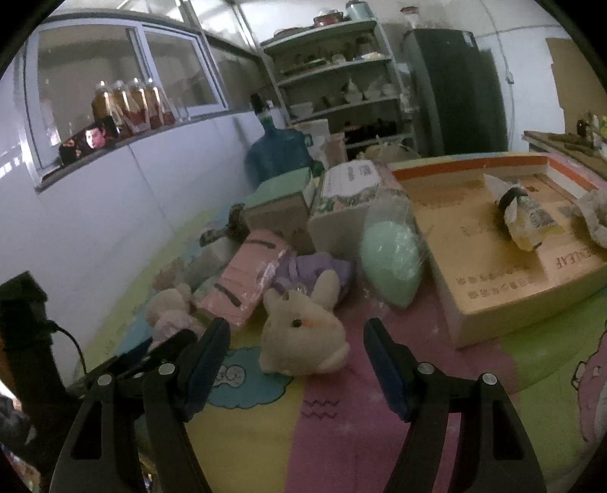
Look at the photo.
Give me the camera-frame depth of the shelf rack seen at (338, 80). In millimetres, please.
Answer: 1583
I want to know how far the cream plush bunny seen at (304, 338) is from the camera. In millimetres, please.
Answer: 122
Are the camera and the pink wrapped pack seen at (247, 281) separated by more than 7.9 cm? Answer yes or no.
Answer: yes
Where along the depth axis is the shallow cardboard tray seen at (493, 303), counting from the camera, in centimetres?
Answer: 8.4
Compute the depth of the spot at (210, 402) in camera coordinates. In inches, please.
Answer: 5.3
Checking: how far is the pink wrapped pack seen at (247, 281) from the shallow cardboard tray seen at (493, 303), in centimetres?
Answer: 16.4
